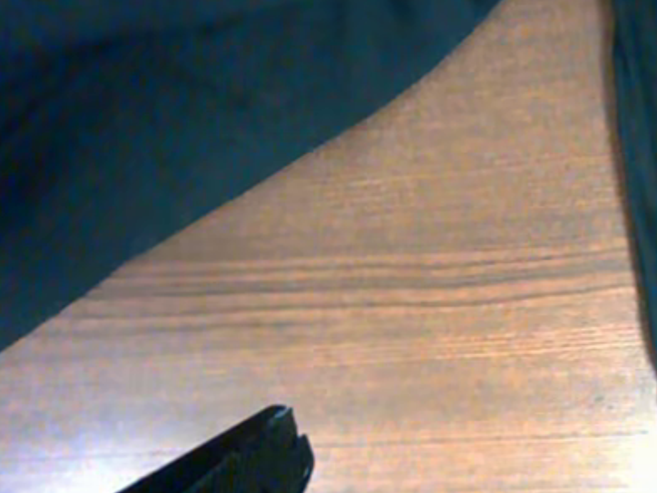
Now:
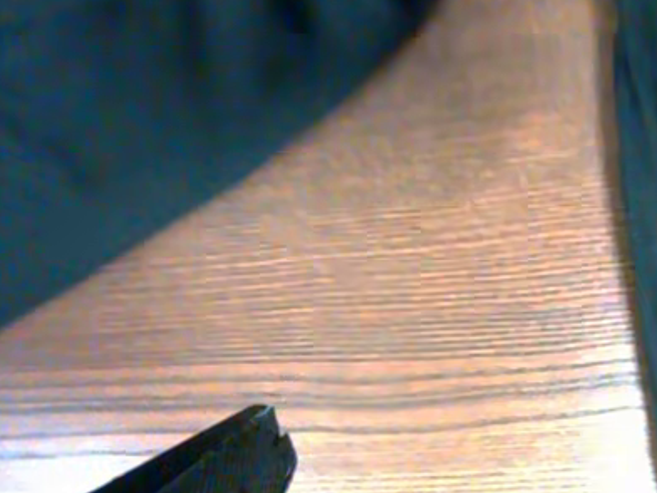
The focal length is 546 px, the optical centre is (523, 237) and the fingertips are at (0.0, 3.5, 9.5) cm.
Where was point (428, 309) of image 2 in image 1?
[484, 214]
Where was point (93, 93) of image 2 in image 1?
[266, 65]
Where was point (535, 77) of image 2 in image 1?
[561, 57]
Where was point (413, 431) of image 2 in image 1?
[470, 304]
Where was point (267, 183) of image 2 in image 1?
[377, 127]
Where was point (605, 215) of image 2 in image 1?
[608, 147]
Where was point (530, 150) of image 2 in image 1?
[557, 104]
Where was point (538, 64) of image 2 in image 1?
[563, 49]
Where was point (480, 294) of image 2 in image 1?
[521, 203]
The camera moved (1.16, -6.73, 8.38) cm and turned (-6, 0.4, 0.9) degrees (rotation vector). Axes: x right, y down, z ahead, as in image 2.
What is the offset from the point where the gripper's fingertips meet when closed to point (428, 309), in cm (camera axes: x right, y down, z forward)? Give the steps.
Match in image 1: (484, 214)
Lens distortion: small
Without the rotation = (484, 214) rotated by (6, -0.4, -0.9) degrees = (479, 157)
Parallax in y = 157 - 309 = -152 px
Pixels from centre = 157 - 237 = -80 px
Depth = (focal length · move down - pixels from centre · move ahead) / parallax = (546 · (-6.73) - (-80) · 8.38) / (-152) = (-3674.58 - (-670.4)) / (-152) = -3004.18 / (-152) = 19.8 cm
Right of the camera = (x - centre x) · depth / focal length = (428 - 523) · 19.8 / 546 = -3.4 cm
Down from the camera = (y - centre y) · depth / focal length = (309 - 237) · 19.8 / 546 = 2.6 cm
From the fingertips = (right, down, depth) - fingertips = (-3.4, 2.6, 19.8) - (0.0, 3.5, 9.5) = (-3.4, -0.9, 10.3) cm
If I closed now, would that point be between the fingertips? no
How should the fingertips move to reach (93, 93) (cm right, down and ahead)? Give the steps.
Match in image 1: (266, 65)
Lens distortion: small
Without the rotation = (266, 65) rotated by (6, -0.4, -0.9) degrees = (248, 3)
Parallax in x = 248 - 93 = 155 px
Pixels from centre = 248 - 523 = -275 px
Depth = (focal length · move right - pixels from centre · move ahead) / parallax = (546 · 1.16 - (-275) · 8.38) / 155 = (633.36 - (-2304.5)) / 155 = 2937.86 / 155 = 19.0 cm
Right of the camera ≈ -15.2 cm
Down from the camera ≈ -5.1 cm
From the fingertips = (right, down, depth) - fingertips = (-15.2, -5.1, 19.0) - (0.0, 3.5, 9.5) = (-15.2, -8.6, 9.5) cm
If I closed now, would that point be between the fingertips? no
